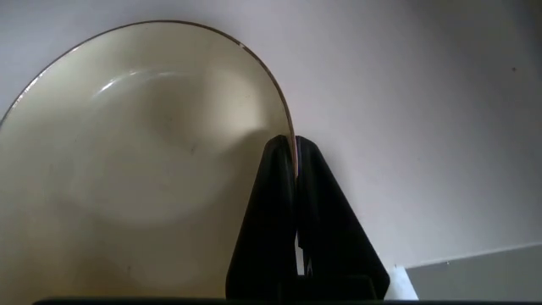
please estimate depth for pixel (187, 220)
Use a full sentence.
The photo places pixel (187, 220) at a depth of 15.6 centimeters.
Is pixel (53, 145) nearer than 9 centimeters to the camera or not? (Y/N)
N
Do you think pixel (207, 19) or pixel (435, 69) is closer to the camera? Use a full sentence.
In the depth comparison of pixel (207, 19) and pixel (435, 69), the closer one is pixel (435, 69).
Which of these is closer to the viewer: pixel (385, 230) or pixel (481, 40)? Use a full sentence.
In the depth comparison of pixel (385, 230) and pixel (481, 40), the closer one is pixel (385, 230).
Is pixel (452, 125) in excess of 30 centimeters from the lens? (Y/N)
N
